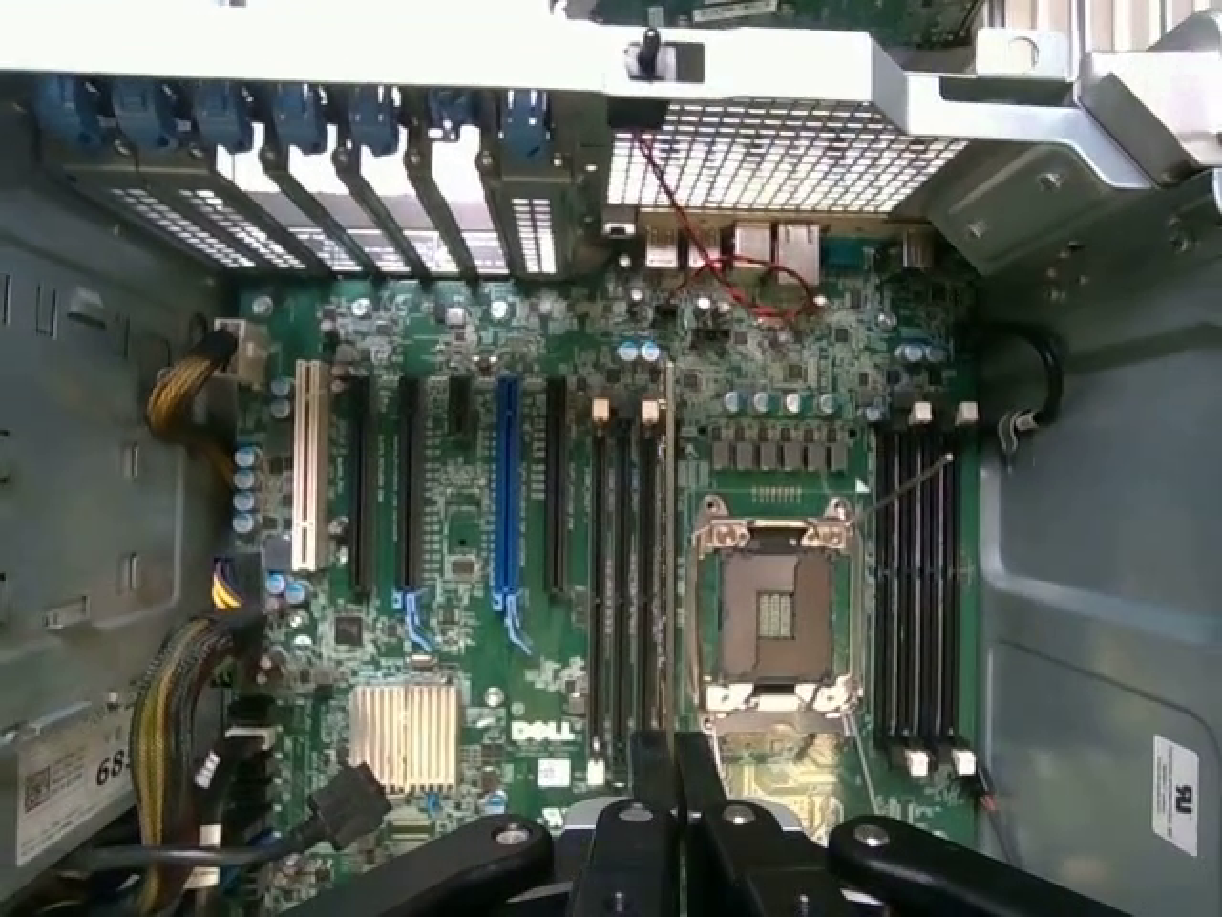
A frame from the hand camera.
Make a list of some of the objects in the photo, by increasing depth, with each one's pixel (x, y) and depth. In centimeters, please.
- yellow and black cable bundle: [161, 742], 23.4 cm
- yellow and black cable bundle: [168, 405], 25.1 cm
- black cable: [312, 831], 25.1 cm
- black cable connector: [354, 803], 26.4 cm
- black cable: [1035, 337], 28.7 cm
- white expansion slot: [312, 396], 30.4 cm
- black memory slot: [361, 432], 31.2 cm
- black memory slot: [411, 409], 31.2 cm
- green computer motherboard: [501, 533], 31.3 cm
- blue expansion slot: [508, 388], 31.5 cm
- black memory slot: [556, 430], 31.8 cm
- black memory slot: [621, 625], 32.1 cm
- black memory slot: [600, 446], 32.2 cm
- black memory slot: [648, 562], 32.3 cm
- black memory slot: [884, 673], 32.6 cm
- black memory slot: [909, 558], 32.8 cm
- black memory slot: [932, 616], 32.8 cm
- black memory slot: [949, 478], 32.8 cm

